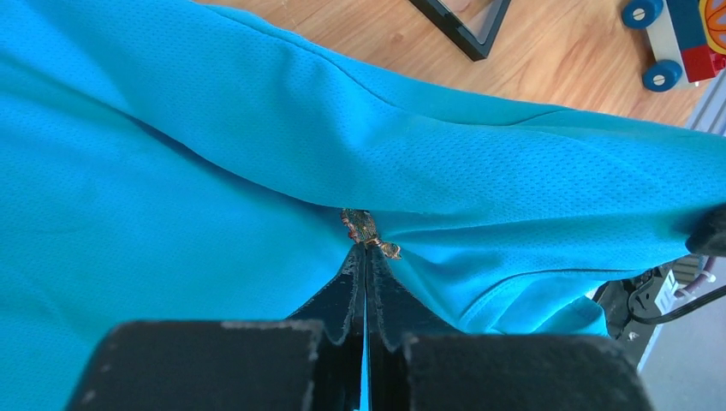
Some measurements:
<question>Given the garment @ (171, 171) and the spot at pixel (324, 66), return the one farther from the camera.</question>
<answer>garment @ (171, 171)</answer>
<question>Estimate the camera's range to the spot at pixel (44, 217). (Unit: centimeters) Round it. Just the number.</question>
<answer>14</answer>
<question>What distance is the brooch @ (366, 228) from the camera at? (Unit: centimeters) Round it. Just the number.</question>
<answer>15</answer>
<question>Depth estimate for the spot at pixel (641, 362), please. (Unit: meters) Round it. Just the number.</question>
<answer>0.37</answer>
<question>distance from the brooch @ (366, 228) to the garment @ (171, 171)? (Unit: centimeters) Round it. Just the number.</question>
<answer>9</answer>
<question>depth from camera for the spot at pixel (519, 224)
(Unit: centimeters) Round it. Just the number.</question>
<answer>12</answer>
